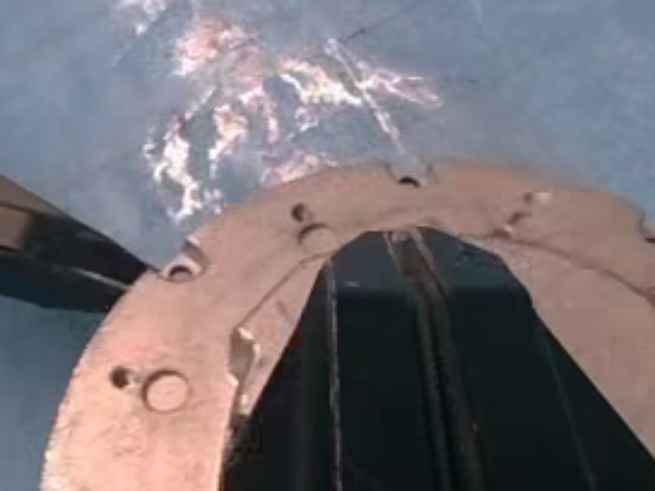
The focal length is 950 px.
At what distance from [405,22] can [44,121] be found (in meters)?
0.080

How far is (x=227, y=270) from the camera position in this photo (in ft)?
0.370

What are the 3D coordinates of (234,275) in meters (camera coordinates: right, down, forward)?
(-0.011, 0.004, 0.112)

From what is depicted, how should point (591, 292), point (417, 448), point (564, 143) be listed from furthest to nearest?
point (564, 143) > point (591, 292) > point (417, 448)

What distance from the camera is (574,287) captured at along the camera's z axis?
0.113 metres

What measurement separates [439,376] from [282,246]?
1.77 inches

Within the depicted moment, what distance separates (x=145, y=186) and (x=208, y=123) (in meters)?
0.018

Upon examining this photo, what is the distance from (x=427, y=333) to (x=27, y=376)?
0.122m

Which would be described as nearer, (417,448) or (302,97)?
(417,448)

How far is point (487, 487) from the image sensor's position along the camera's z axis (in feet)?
0.212

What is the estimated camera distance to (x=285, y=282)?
11.0 cm

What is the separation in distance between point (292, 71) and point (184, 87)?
2.3 centimetres

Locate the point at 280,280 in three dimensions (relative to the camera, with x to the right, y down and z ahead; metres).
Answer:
(-0.005, 0.004, 0.111)

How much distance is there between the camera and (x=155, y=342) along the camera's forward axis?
10.7 cm

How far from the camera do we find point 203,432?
0.099m

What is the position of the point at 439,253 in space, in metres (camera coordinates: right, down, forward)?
(0.011, 0.001, 0.091)

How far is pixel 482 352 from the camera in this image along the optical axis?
0.243ft

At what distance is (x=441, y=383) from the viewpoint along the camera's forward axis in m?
0.072

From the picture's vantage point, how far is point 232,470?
0.075 meters

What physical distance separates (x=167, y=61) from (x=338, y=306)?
134 mm

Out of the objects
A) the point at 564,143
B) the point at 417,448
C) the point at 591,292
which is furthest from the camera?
the point at 564,143

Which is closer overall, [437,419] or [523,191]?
[437,419]

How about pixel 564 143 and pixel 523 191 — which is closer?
pixel 523 191
